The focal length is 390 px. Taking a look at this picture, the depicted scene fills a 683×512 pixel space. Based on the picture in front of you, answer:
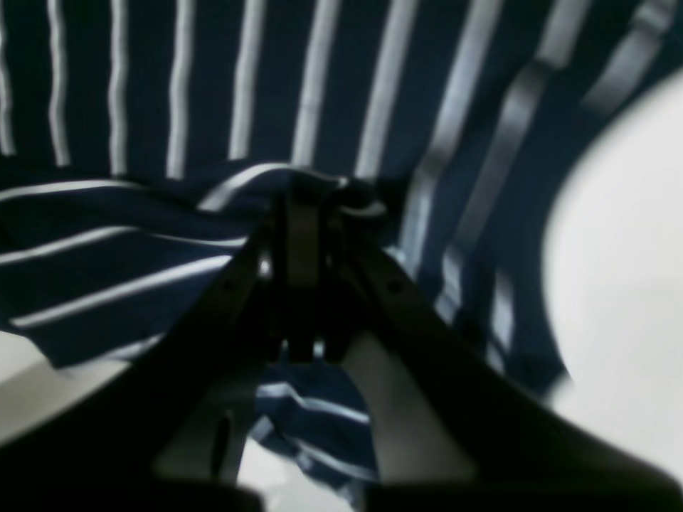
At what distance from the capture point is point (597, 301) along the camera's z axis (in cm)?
17.5

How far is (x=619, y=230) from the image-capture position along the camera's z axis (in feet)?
0.545

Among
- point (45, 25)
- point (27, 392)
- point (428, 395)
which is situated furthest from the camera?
point (27, 392)

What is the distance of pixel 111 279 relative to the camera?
163 mm

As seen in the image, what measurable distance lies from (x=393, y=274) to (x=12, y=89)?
0.576 ft

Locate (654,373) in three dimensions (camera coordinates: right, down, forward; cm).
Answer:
(13.9, 5.3, 18.4)

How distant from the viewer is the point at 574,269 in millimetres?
171

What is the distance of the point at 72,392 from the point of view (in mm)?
208

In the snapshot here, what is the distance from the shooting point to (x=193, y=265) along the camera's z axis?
159mm

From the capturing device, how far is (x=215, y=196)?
149mm

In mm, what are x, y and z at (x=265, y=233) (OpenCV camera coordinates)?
(-19, -6, 97)

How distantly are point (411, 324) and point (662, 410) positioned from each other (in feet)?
0.617

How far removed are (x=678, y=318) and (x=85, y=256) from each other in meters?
0.256

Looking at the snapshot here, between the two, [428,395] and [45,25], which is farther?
[45,25]

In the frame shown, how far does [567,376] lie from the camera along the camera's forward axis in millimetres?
185

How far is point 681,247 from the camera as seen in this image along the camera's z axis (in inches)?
6.58

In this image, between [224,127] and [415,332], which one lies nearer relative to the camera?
[415,332]

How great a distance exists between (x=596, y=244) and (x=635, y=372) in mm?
65

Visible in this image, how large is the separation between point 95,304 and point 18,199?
0.056m

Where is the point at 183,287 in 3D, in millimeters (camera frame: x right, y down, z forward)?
(-67, 14, 162)

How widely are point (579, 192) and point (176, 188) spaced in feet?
0.523

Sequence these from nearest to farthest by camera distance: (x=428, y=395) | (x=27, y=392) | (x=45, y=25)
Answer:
(x=428, y=395)
(x=45, y=25)
(x=27, y=392)

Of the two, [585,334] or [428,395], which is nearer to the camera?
[428,395]
